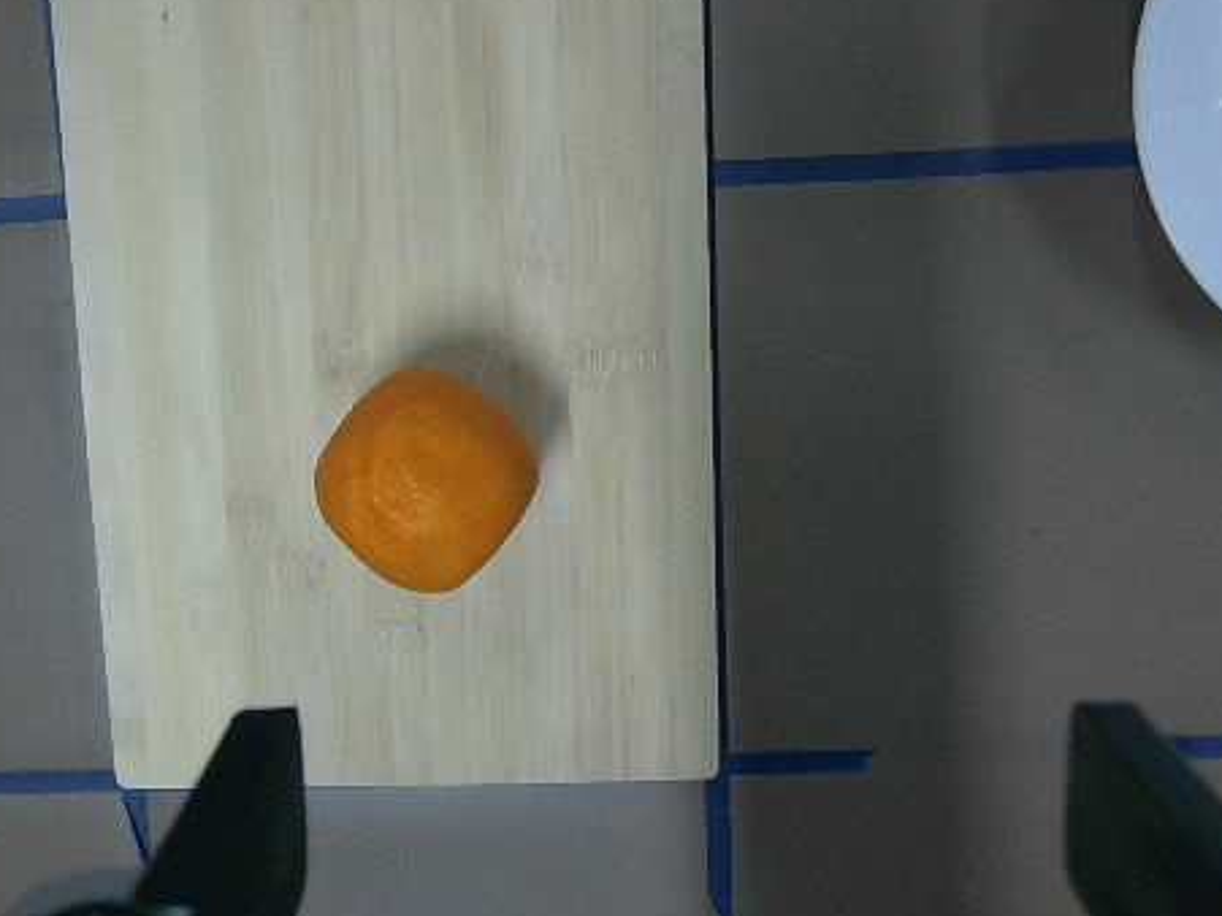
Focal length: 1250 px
The orange is roughly 6.7 centimetres across.
The distance from the camera to the orange is 41.7 centimetres.
